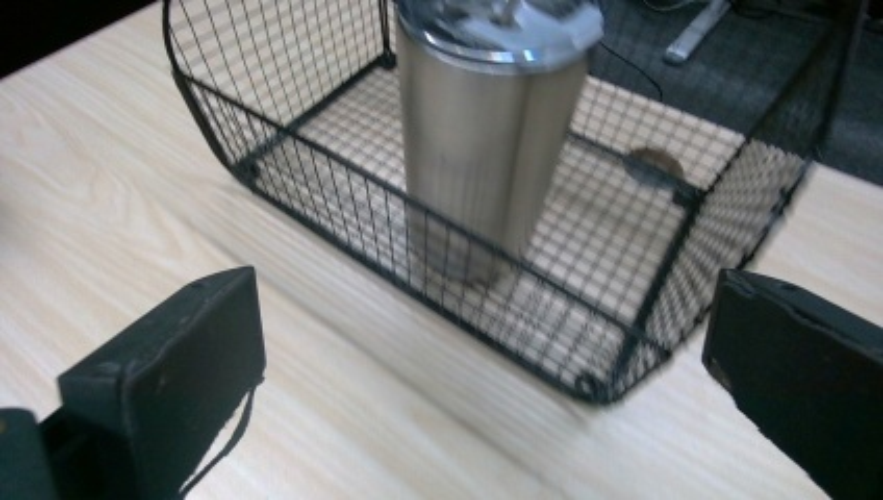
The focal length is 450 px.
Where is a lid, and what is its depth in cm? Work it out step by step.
Pixel: (532, 36)
Opposite edges: (409, 35), (600, 35)
Span in the image = 600 - 409 = 191 px
Actual span ≈ 8.6 cm
Distance = focal length * actual span / span in the image = 450 * 8.6 / 191 = 20.3 cm
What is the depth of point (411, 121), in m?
0.235
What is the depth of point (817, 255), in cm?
32.9
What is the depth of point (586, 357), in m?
0.284
